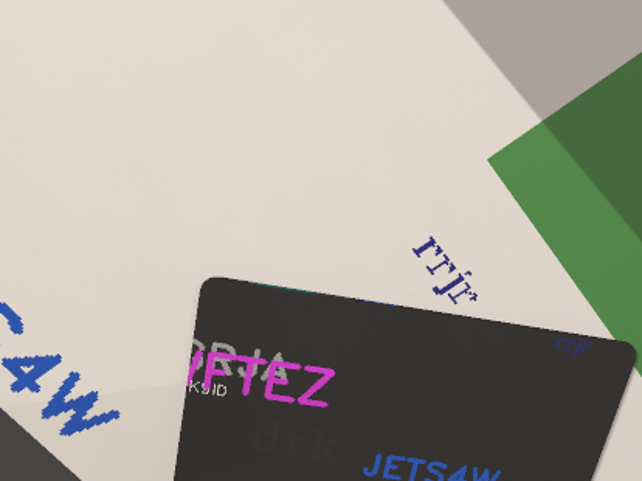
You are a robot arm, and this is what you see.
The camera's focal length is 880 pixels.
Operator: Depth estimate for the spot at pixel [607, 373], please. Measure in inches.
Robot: 6.8 inches
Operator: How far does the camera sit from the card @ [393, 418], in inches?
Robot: 6.9 inches
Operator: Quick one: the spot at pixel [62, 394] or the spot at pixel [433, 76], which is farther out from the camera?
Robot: The spot at pixel [62, 394]
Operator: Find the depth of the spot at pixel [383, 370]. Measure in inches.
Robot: 6.8 inches
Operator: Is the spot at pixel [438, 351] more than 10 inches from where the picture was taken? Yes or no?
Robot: No
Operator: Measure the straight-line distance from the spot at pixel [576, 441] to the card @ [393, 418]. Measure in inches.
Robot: 1.5 inches
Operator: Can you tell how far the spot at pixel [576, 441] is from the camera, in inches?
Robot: 7.0 inches
